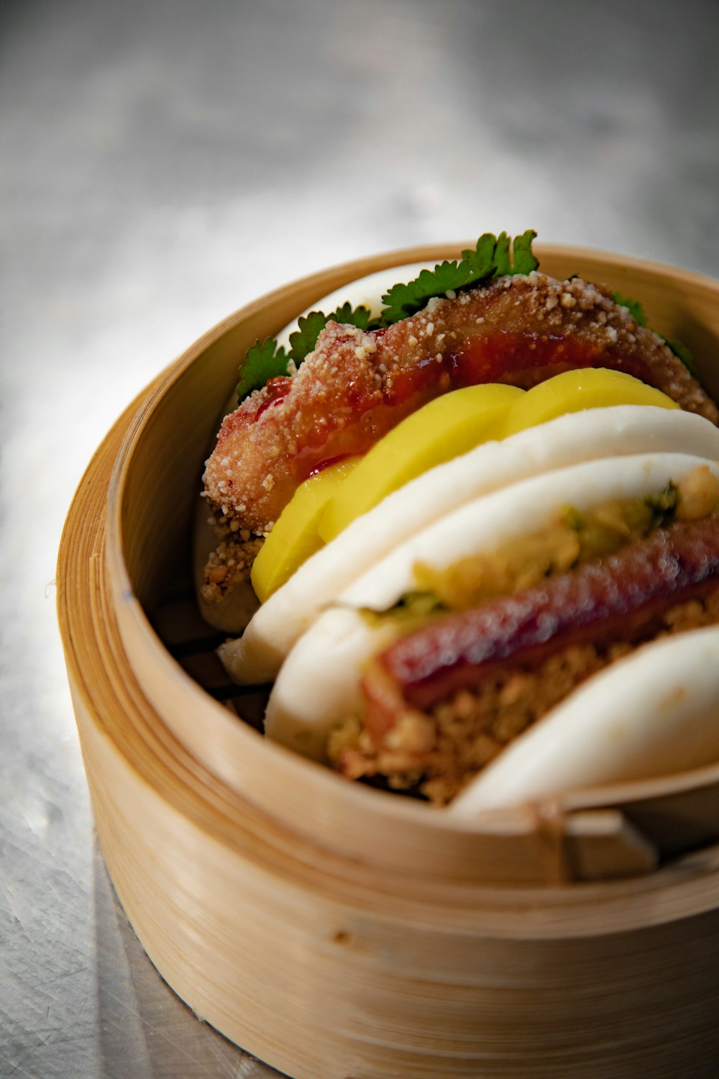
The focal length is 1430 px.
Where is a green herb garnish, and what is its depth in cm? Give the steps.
Location: (395, 304)
Opposite edges: (239, 373), (535, 235)
Apparent size = √((535 − 239)² + (373 − 235)²) = 327 px
True size ≈ 7.2 cm
Depth = focal length × true size ÷ apparent size = 1430 × 7.2 ÷ 327 = 31.5 cm
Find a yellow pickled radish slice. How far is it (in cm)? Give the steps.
Location: (420, 448)
Opposite edges: (319, 524), (515, 388)
Apparent size = √((515 − 319)² + (524 − 388)²) = 239 px
True size ≈ 4.7 cm
Depth = focal length × true size ÷ apparent size = 1430 × 4.7 ÷ 239 = 28.1 cm
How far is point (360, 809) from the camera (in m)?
0.235
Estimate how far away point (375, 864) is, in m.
0.241
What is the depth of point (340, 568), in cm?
27.0
